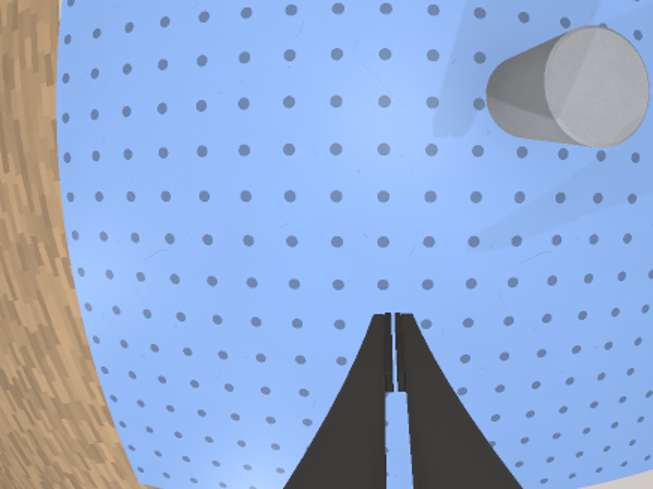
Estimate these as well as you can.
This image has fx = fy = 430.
Out of the cylinder at x=572, y=90 and the surface at x=8, y=376, closest to the camera is the cylinder at x=572, y=90.
Depth-wise, of the surface at x=234, y=398 and the surface at x=116, y=93, the nearer is the surface at x=116, y=93.
A straight line from the cylinder at x=572, y=90 to the surface at x=499, y=250 would be 80 mm long.
The surface at x=352, y=5 appears at a camera distance of 134 mm.
